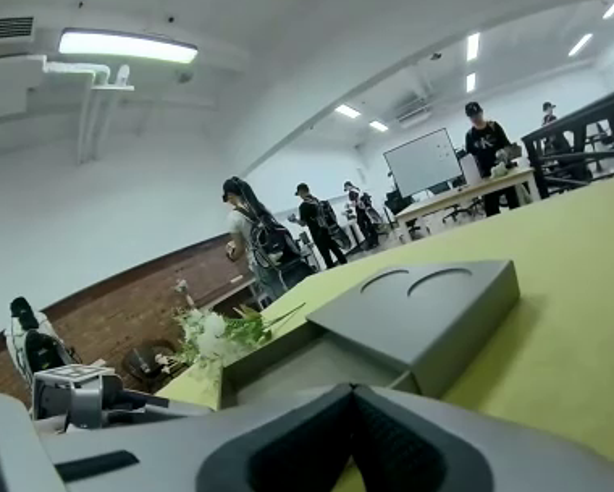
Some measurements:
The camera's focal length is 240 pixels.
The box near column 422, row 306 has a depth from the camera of 22.4 centimeters.
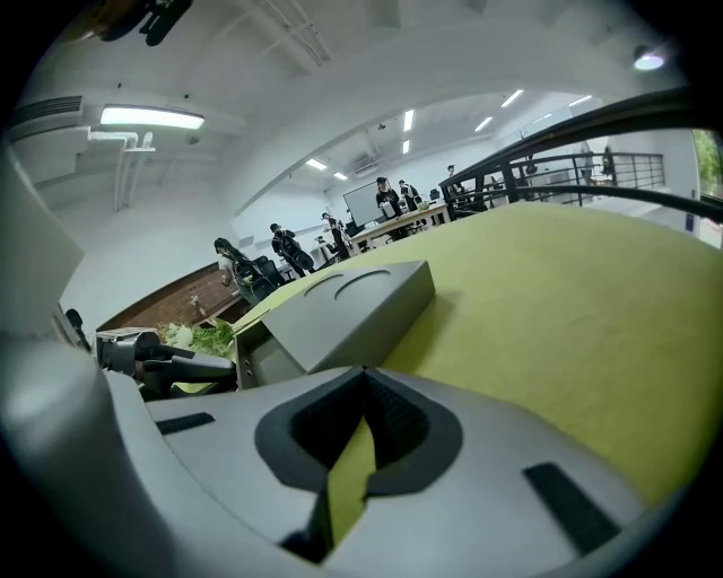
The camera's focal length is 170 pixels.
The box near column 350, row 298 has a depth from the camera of 19.5 centimeters.
